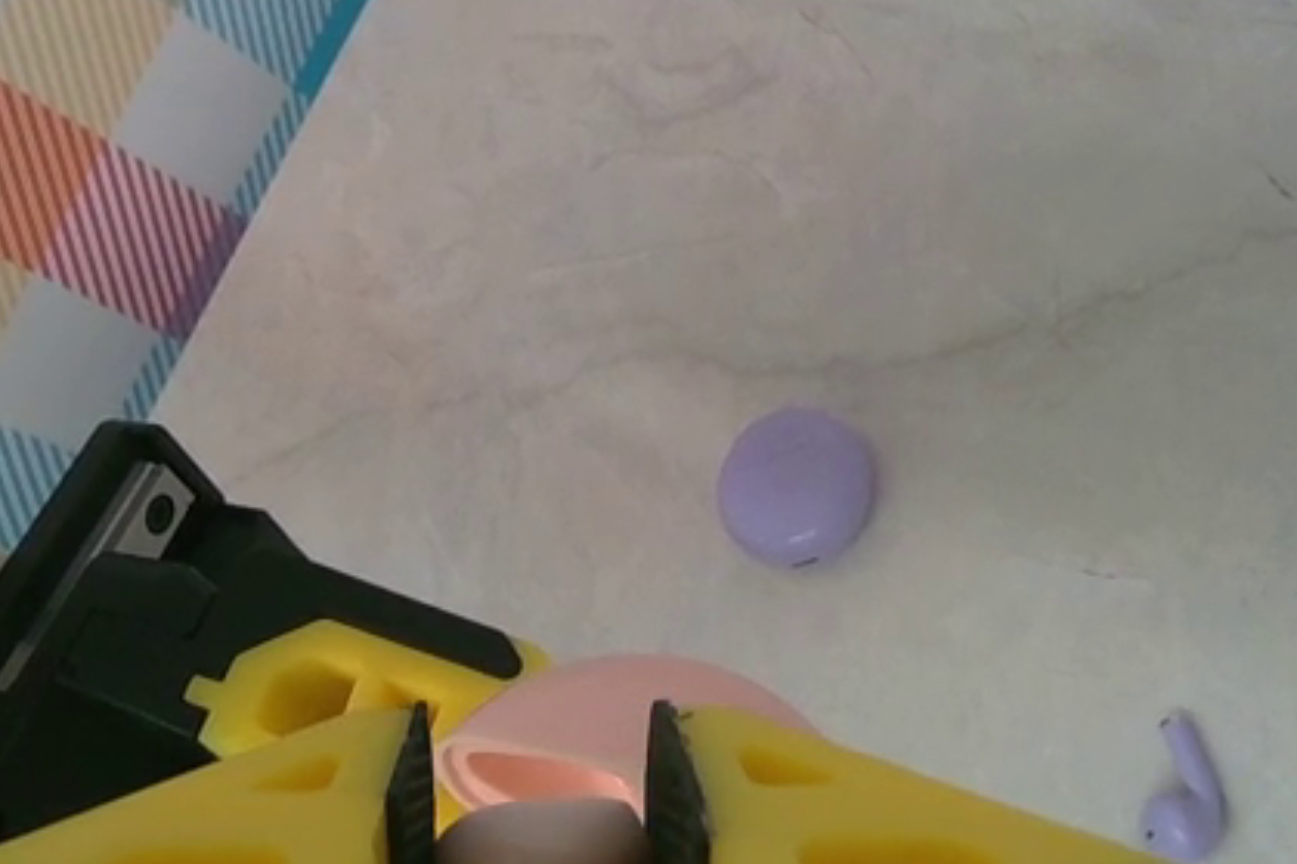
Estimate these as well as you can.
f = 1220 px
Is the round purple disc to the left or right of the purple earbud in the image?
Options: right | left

left

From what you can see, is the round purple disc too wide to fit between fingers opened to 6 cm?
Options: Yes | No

No

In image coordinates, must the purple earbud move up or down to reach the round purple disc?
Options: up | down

up

